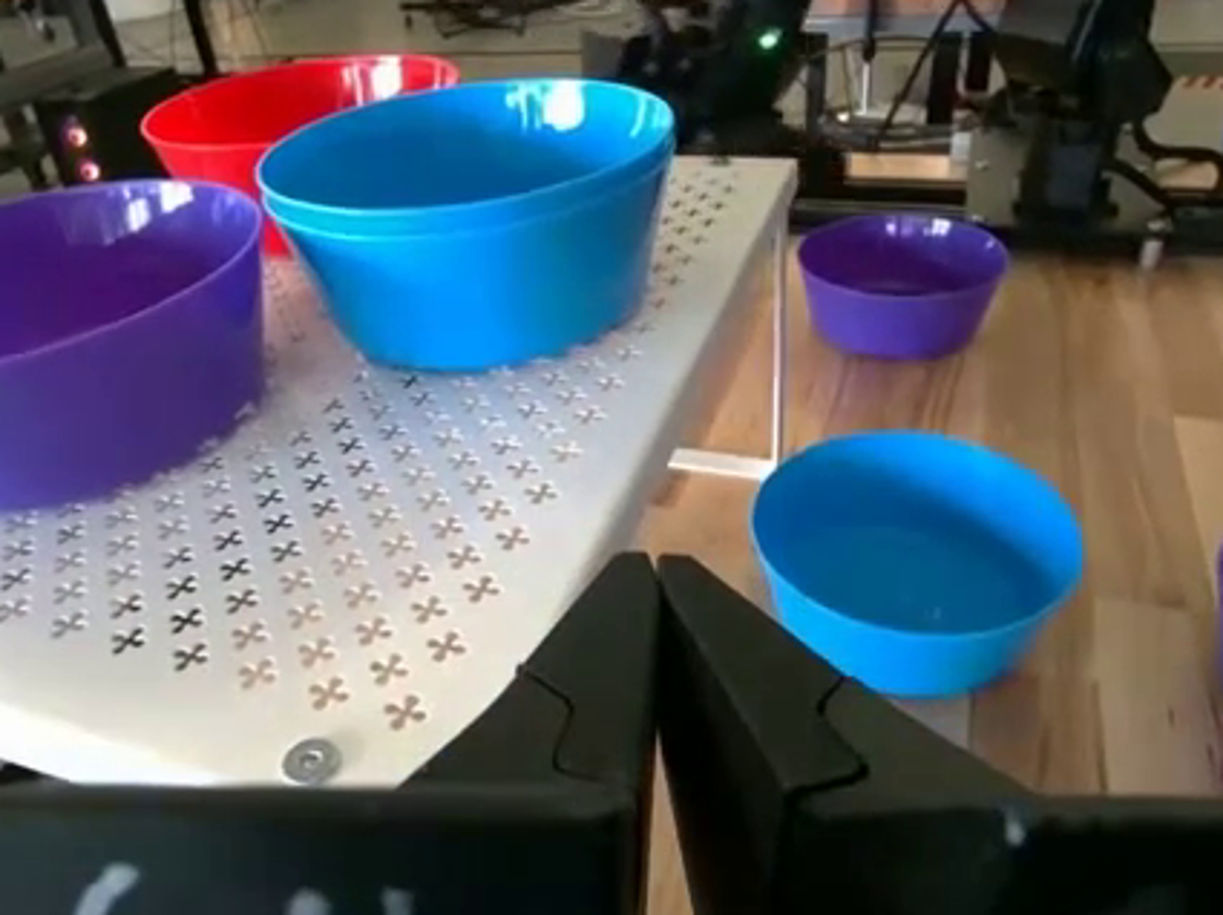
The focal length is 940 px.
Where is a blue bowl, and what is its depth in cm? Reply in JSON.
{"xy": [916, 536], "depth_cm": 40.7}
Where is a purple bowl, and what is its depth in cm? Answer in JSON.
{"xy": [905, 271], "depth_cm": 59.3}
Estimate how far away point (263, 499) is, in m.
0.231
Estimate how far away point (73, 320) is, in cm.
28.7
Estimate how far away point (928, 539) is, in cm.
40.5
